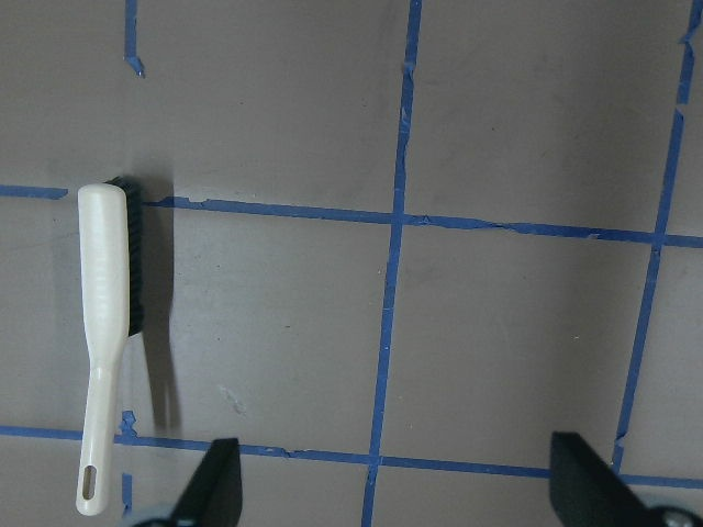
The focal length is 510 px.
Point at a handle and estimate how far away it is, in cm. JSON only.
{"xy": [101, 405], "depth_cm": 42.7}
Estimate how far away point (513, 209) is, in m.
0.462
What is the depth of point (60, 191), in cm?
46.6
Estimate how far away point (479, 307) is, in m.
0.478
